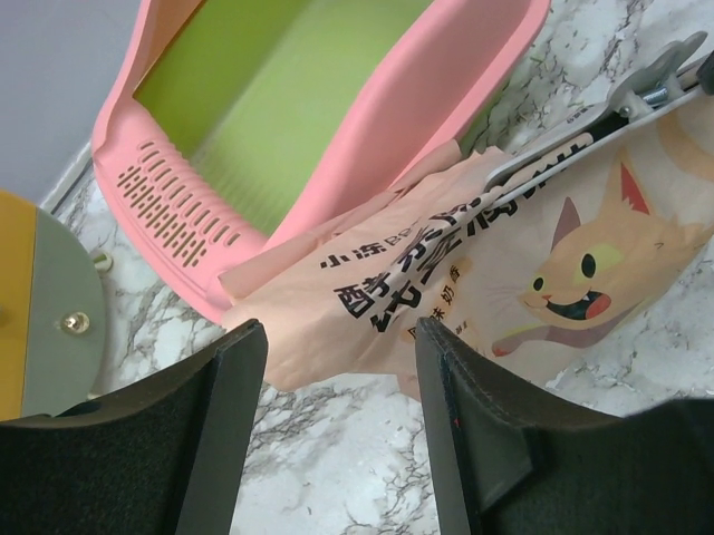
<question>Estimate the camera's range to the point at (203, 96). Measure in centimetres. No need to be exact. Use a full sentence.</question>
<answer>Seen from the camera, the point at (203, 96) lies at a depth of 44 cm.</answer>
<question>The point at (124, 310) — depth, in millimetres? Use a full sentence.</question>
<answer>The point at (124, 310) appears at a camera distance of 467 mm.</answer>
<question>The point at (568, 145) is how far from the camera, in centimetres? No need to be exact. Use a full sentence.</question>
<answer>The estimated depth of the point at (568, 145) from the camera is 18 cm.</answer>
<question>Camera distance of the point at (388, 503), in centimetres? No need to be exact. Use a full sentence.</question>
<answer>The z-distance from the camera to the point at (388, 503) is 34 cm.</answer>
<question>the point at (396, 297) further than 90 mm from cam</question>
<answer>Yes</answer>
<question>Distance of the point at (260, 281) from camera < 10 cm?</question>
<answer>No</answer>
